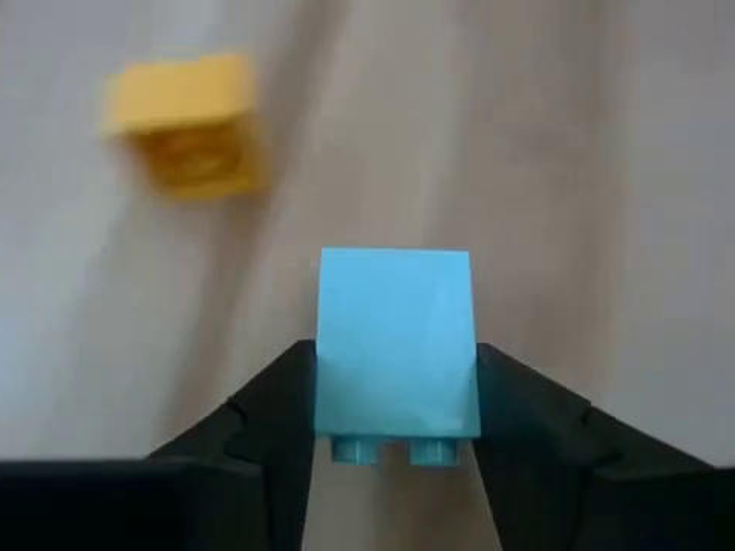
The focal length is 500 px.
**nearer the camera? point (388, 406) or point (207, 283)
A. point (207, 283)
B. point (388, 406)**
B. point (388, 406)

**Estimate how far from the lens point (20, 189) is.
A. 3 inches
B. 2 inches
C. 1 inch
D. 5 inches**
D. 5 inches

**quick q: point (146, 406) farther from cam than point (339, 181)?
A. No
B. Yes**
A. No

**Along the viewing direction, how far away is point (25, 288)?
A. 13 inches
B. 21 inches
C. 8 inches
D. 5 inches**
D. 5 inches

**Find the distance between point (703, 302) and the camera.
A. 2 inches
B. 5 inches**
B. 5 inches

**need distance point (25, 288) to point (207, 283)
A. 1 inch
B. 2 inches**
B. 2 inches

